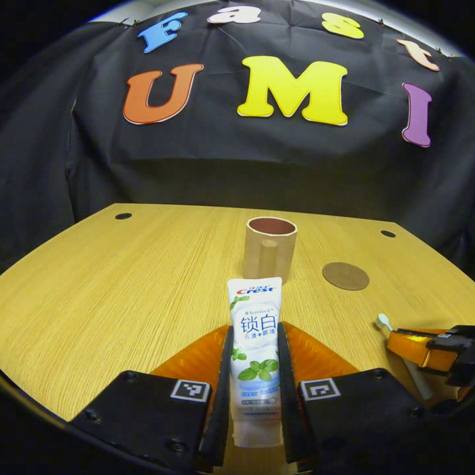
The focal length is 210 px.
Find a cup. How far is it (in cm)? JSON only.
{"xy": [272, 262], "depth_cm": 25.0}
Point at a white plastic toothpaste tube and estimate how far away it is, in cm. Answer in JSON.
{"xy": [254, 292], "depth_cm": 14.4}
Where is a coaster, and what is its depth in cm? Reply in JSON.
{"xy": [345, 276], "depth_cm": 33.0}
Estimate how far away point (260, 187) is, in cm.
61.9
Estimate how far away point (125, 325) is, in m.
0.19
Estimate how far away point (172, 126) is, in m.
0.53
